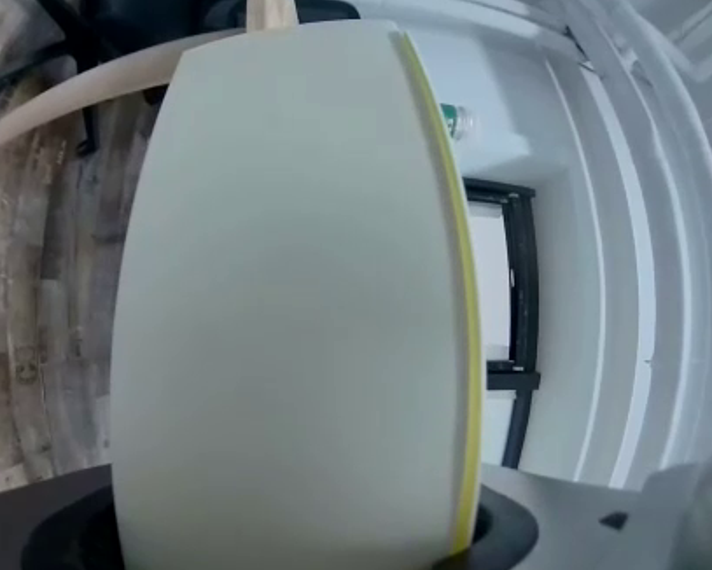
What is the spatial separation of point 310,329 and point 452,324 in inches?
1.46

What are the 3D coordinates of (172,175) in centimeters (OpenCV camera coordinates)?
(-5.1, -3.4, 6.3)

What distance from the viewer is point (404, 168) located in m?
0.08

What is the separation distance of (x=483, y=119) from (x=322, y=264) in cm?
127.8

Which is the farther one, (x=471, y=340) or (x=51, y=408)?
(x=51, y=408)

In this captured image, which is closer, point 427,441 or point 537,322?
point 427,441

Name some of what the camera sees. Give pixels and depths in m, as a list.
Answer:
- folder (293,319): 0.060 m

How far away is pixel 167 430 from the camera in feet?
0.16

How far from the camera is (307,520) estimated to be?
2.01 inches

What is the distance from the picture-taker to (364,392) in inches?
2.40

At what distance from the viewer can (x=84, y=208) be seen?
567 mm

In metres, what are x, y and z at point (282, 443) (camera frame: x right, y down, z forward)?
(-0.016, 0.038, 0.054)

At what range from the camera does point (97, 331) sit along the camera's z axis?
0.61 meters

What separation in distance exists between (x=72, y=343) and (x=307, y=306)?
96.7 cm

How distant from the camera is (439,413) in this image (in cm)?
6.4

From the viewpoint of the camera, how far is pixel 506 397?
3.998 feet

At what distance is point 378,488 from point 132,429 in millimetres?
67

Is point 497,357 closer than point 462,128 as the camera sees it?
No
